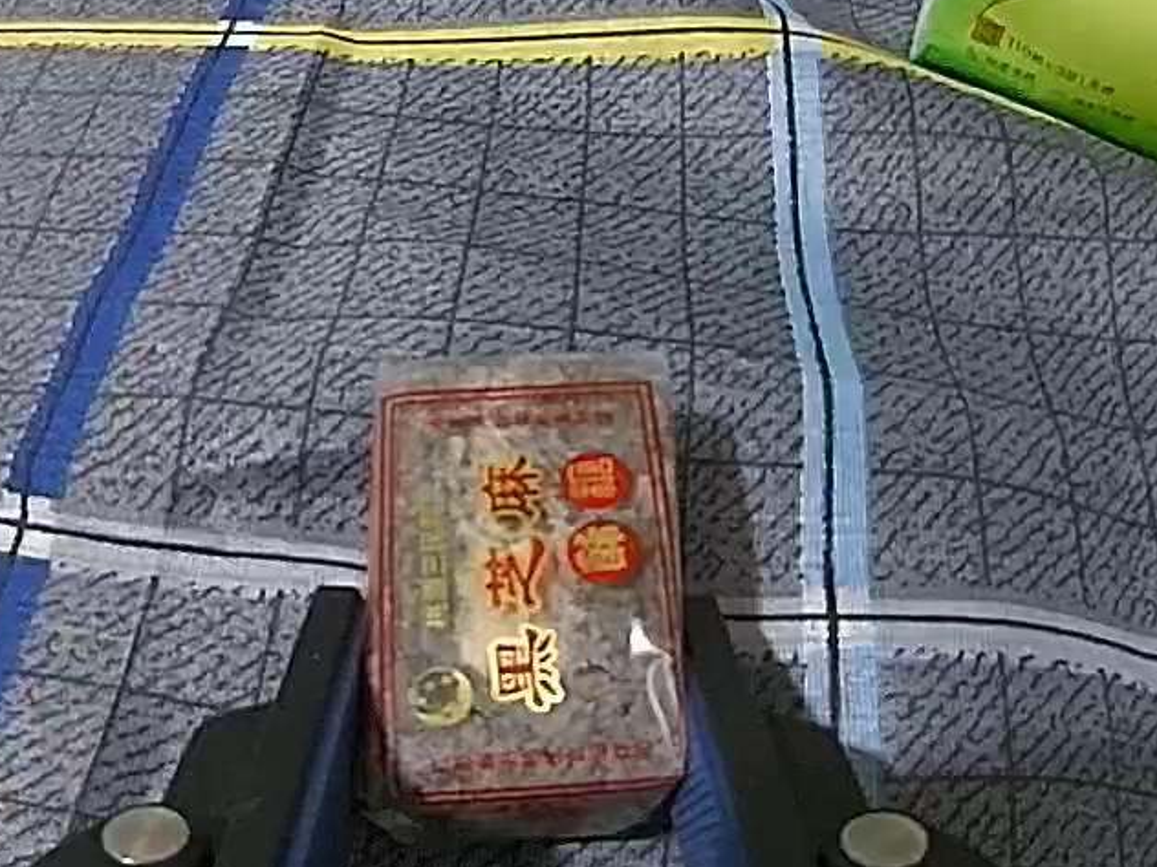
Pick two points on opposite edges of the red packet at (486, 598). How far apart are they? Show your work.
Actual size ~ 3.0 cm
Edges: (374, 601), (679, 593)
Size in pixels = sqrt((679 - 374)**2 + (601 - 593)**2) = 305 px
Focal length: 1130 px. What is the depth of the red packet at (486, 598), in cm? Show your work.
Depth = focal length * actual size / size in pixels = 1130 * 3.0 / 305 = 11.1 cm
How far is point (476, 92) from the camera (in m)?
0.192
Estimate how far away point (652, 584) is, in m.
0.109
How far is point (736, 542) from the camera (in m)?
0.136
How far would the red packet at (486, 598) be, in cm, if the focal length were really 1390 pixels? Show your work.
Depth = focal length * actual size / size in pixels = 1390 * 3.0 / 305 = 13.7 cm
